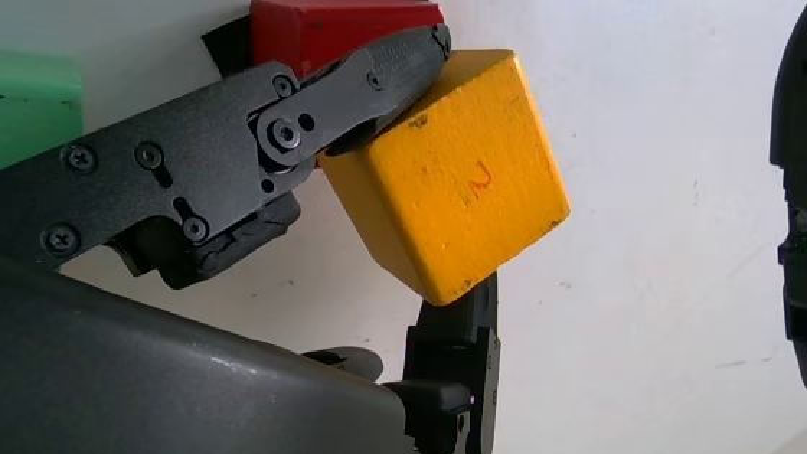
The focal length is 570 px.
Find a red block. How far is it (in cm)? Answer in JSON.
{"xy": [343, 26], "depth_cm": 16.9}
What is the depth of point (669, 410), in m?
0.487
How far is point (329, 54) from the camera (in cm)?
17.1
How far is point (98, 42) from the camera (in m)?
0.181
